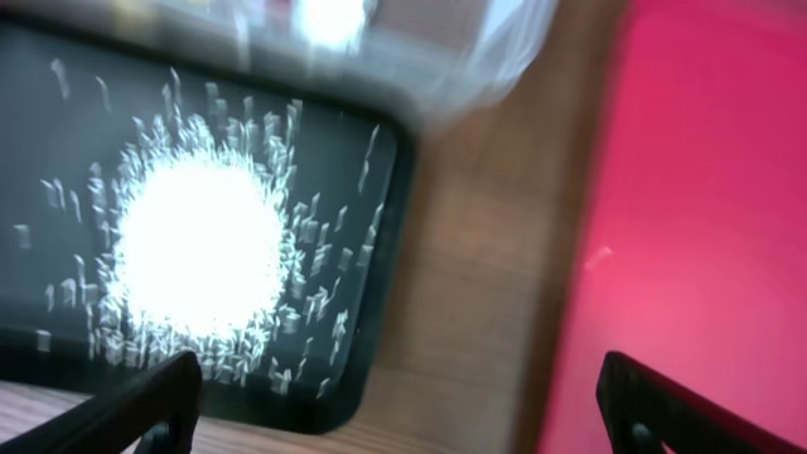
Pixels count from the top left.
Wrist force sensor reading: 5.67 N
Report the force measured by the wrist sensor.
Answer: The wrist sensor measured a force of 5.67 N.
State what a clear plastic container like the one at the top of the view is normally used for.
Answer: It is normally used for holding or storing small items.
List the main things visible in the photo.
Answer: Black tray, clear plastic container, pink-red object, brown surface, gripper tips
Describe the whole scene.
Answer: A dark, shiny tray with a bright white glare on it sits at the left, with part of a clear plastic container above it. A bright pink-red object fills the right side, and a brown surface shows between them. Two dark gripper tips reach in from the bottom of the blurry view.
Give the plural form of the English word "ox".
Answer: Oxen
How far to the left or right of where the gripper is pointing is the black tub at 386,254?
Answer: Just about 0.01 m to the left.
